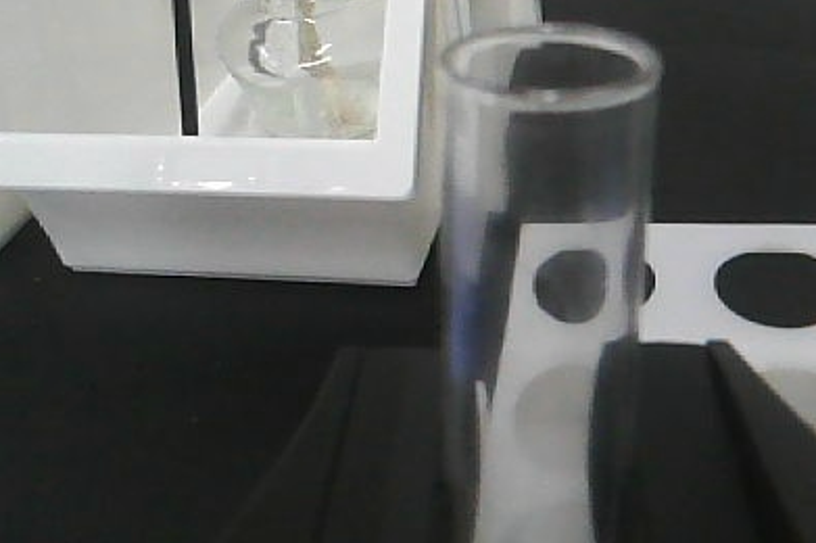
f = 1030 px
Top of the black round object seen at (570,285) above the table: 6.4in.
